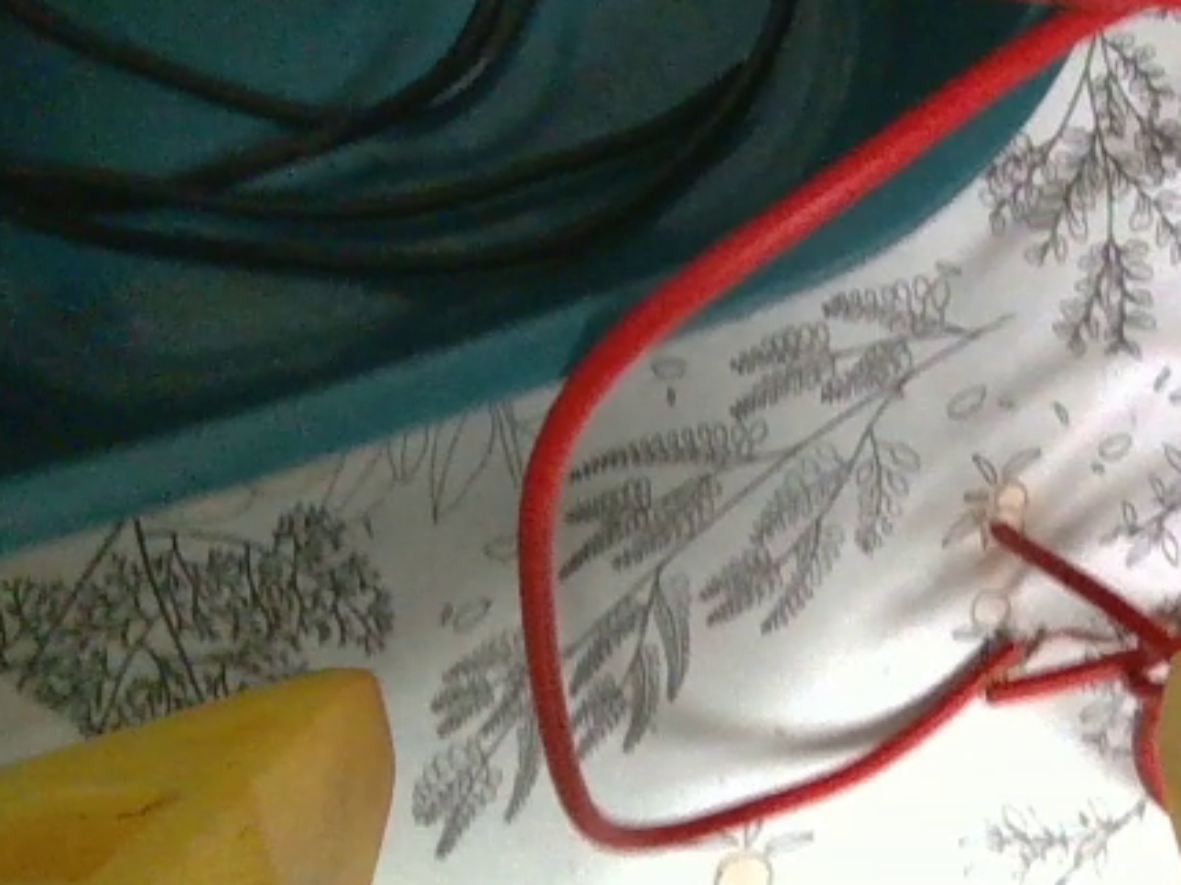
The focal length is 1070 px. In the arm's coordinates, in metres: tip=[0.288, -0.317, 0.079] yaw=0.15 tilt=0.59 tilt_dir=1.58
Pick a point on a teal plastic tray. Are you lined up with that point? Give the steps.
Teal plastic tray: pixel (59, 388)
Spot straight below the gripper: (732, 619)
Offset right in the image ≈ -0.091 m
Offset up in the image ≈ 0.033 m
Image right, in the arm's axes = (cos(yaw), sin(yaw)) = (cos(0.15), sin(0.15)) = (0.989, 0.149)
Image up, in the arm's axes = (-sin(yaw), cos(yaw)) = (-0.149, 0.989)
Move = offset right × image right + offset up × image up = -0.091 × (0.989, 0.149) + 0.033 × (-0.149, 0.989) = (-0.095, 0.019) m
Goal = tip + move = (0.288, -0.317) + (-0.095, 0.019) = (0.193, -0.298) m
Distance to move = √((-0.095)² + 0.019²) = 0.097 m
Lined up (within 0.02 m)? 0.097 ≥ 0.02, so no
